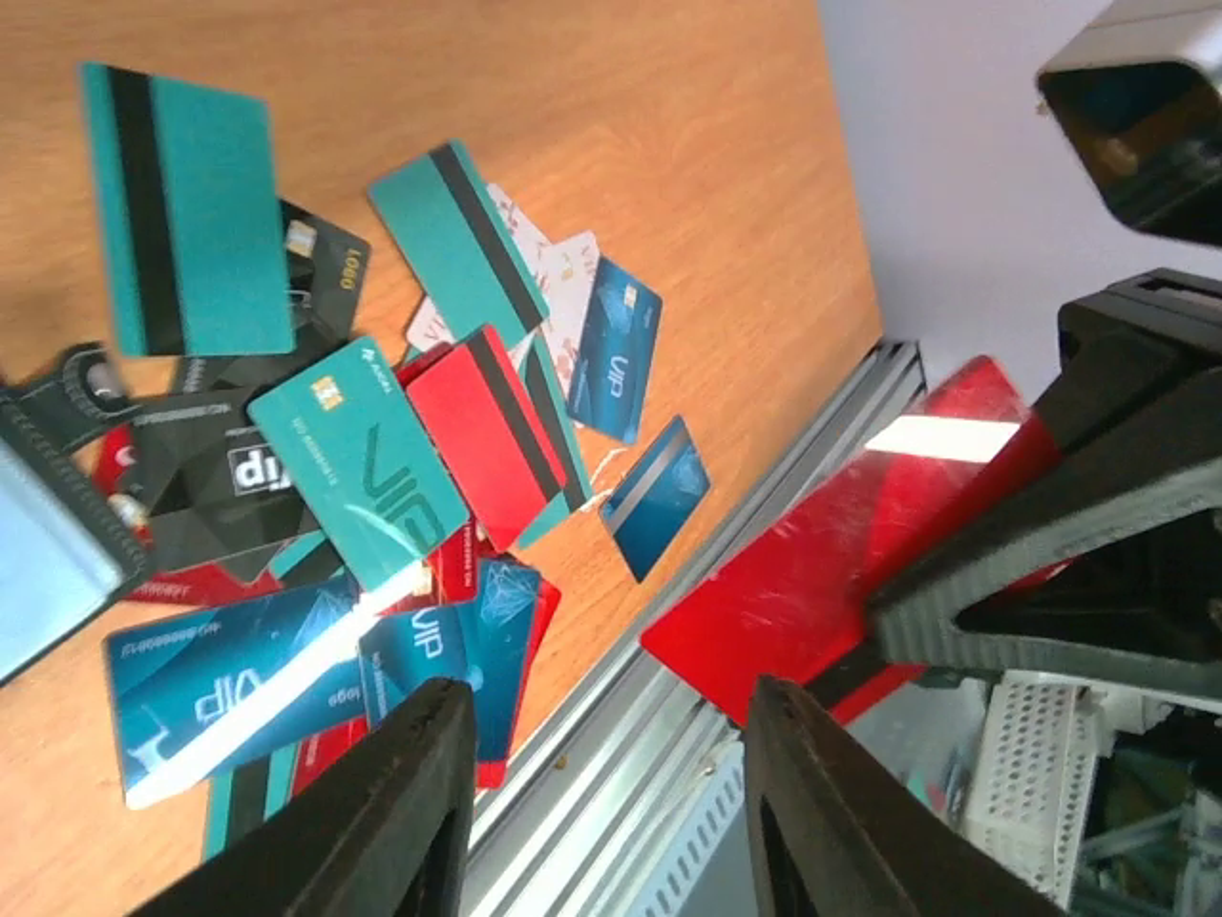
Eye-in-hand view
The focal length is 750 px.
Question: Estimate the physical length of the red VIP card at column 472, row 405 from the picture. (Unit: inches) Number only.
Answer: 3

Question: I'd like the distance from the camera to the red VIP card at column 472, row 405. (Unit: inches) Number only.
Answer: 12

